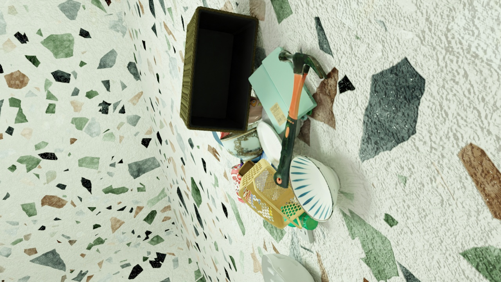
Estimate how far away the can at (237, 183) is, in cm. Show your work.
Opposite edges: (242, 163), (241, 202)
Real size ≈ 15.3 cm
Size in the image = √((242 - 241)² + (202 - 163)²) = 39 px
Focal length ≈ 360 px
Depth = focal length · real size / size in the image = 360 · 15.3 / 39 = 141.2 cm
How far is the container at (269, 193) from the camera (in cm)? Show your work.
Opposite edges: (249, 169), (301, 228)
Real size ≈ 21.9 cm
Size in the image = √((301 - 249)² + (228 - 169)²) = 79 px
Depth = focal length · real size / size in the image = 360 · 21.9 / 79 = 99.8 cm
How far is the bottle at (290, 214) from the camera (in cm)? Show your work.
Opposite edges: (273, 225), (317, 224)
Real size ≈ 13.4 cm
Size in the image = √((317 - 273)² + (225 - 224)²) = 44 px
Depth = focal length · real size / size in the image = 360 · 13.4 / 44 = 109.6 cm
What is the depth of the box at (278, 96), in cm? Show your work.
Opposite edges: (262, 60), (299, 118)
Real size ≈ 17.8 cm
Size in the image = √((299 - 262)² + (118 - 60)²) = 69 px
Depth = focal length · real size / size in the image = 360 · 17.8 / 69 = 92.9 cm
